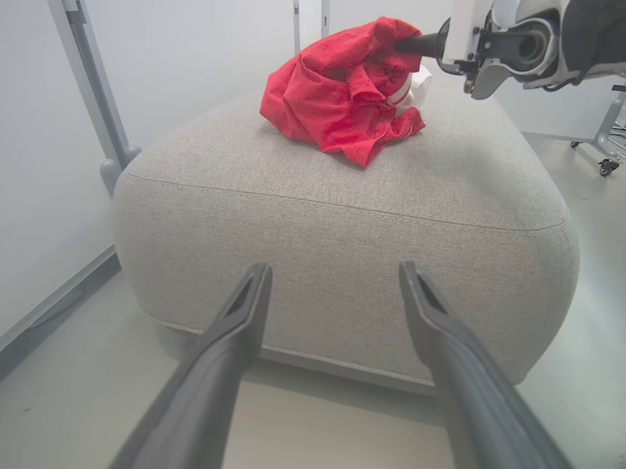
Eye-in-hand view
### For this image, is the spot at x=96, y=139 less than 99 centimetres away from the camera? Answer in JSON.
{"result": true}

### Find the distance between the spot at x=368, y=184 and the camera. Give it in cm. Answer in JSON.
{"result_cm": 32.5}

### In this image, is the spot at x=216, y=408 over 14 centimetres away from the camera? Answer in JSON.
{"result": false}

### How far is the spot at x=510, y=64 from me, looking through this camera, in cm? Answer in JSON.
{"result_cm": 25.5}

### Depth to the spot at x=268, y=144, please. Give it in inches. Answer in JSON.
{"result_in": 15.1}

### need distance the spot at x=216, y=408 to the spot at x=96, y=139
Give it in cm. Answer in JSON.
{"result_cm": 74.0}

